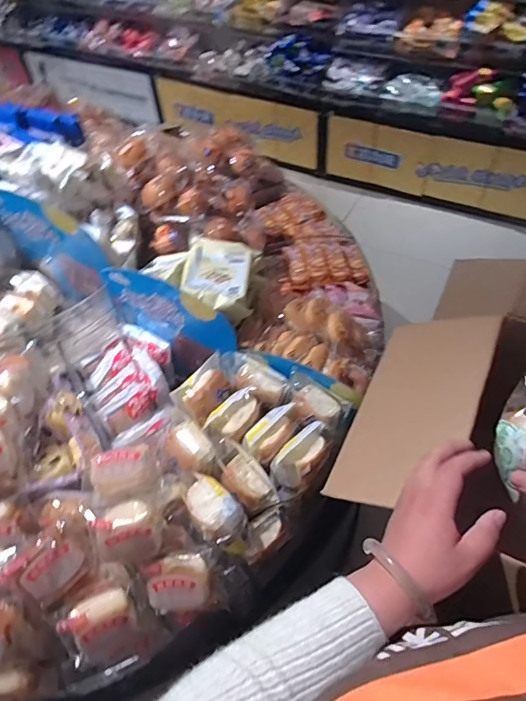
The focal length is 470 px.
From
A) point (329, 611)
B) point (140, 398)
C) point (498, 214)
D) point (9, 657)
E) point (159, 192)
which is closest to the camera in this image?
point (329, 611)

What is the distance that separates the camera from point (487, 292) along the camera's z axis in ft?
3.543

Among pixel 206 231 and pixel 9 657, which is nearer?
pixel 9 657

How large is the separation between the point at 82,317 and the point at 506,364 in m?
0.789

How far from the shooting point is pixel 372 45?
7.209ft

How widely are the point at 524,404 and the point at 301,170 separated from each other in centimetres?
239.9

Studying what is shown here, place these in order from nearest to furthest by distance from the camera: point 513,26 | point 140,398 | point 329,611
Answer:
point 329,611 < point 140,398 < point 513,26

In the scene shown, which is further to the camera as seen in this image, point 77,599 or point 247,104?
point 247,104

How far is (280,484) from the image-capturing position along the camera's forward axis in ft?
2.283

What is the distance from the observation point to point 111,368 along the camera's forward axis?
2.865 ft

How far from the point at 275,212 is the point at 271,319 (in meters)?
0.495

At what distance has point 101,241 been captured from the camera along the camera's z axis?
2.569ft

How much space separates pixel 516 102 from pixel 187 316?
6.591 ft

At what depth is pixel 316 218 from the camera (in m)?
1.224

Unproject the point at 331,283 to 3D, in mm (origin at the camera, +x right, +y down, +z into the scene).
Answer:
(152, -149, 1040)

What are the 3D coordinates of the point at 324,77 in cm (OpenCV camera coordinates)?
(29.2, -130.1, 223.6)

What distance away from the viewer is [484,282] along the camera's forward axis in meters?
1.101

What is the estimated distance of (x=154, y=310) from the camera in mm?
852

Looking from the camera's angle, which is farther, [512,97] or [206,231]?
[512,97]

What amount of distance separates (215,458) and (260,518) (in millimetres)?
113

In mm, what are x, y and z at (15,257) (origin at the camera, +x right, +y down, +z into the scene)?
(-485, -182, 924)

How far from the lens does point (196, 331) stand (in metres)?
0.824

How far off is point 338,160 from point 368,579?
2453 mm
